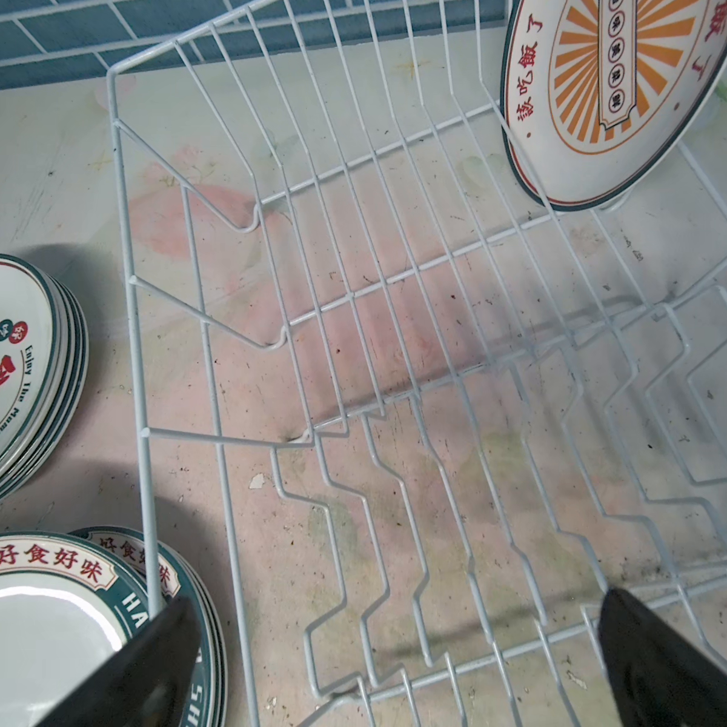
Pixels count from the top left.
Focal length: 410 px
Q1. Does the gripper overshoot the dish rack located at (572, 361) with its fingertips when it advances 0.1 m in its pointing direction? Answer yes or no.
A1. No

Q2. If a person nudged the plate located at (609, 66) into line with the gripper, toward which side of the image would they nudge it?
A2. Left

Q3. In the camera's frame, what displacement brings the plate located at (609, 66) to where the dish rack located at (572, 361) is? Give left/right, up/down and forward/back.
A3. 0.007 m to the left; 0.164 m down; 0.033 m forward

